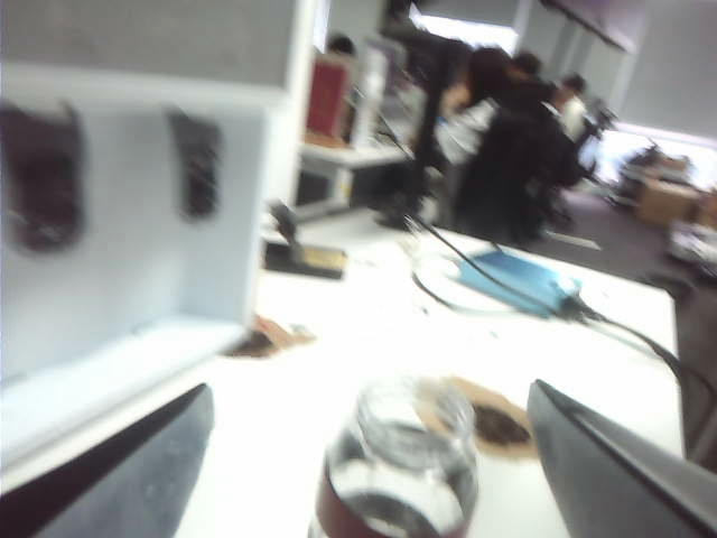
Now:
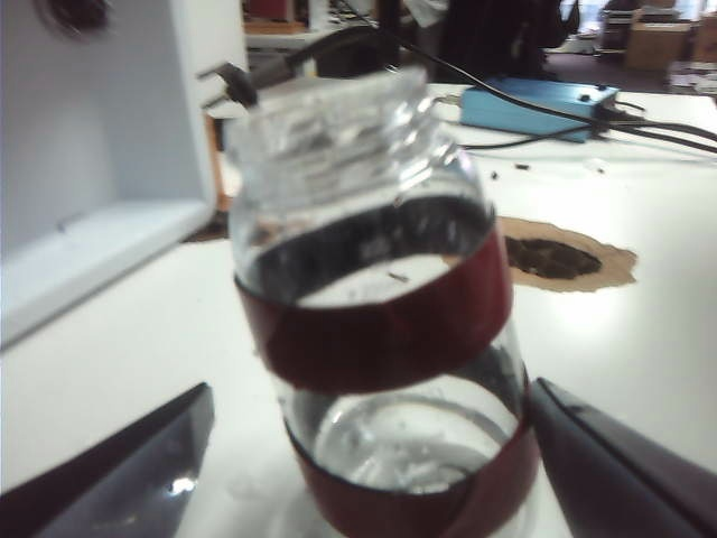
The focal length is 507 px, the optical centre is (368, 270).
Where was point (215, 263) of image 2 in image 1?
[241, 379]
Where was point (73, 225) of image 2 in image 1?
[144, 331]
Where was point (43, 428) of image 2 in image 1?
hidden
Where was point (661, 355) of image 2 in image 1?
[552, 523]
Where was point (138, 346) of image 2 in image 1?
hidden
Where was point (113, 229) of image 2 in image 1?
[172, 338]
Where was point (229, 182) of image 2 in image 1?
[261, 304]
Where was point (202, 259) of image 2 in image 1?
[231, 373]
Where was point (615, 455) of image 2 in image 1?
on the gripper
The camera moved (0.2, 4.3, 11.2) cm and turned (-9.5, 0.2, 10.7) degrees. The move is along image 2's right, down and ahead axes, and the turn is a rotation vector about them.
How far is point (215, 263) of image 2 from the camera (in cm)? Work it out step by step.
Match in image 1: (241, 379)
Lens distortion: small
With the camera's turn undone = (241, 379) rotated by (9.5, -0.2, -10.7) degrees = (257, 315)
Parallax in y = 315 − 263 = 52 px
Pixels from centre = 315 − 270 = 45 px
Depth = (focal length × move down − pixels from centre × move ahead) ÷ parallax = (507 × 4.3 − 45 × 11.2) ÷ 52 = (2180.1 − 504) ÷ 52 = 1676.1 ÷ 52 = 32.2 cm
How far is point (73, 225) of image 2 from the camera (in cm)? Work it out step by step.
Match in image 1: (144, 331)
Lens distortion: small
With the camera's turn undone = (144, 331) rotated by (9.5, -0.2, -10.7) degrees = (152, 287)
Parallax in x = 152 − 73 = 79 px
Pixels from centre = 152 − 368 = -216 px
Depth = (focal length × move right − pixels from centre × move ahead) ÷ parallax = (507 × 0.2 − (-216) × 11.2) ÷ 79 = (101.4 − (-2419.2)) ÷ 79 = 2520.6 ÷ 79 = 31.9 cm
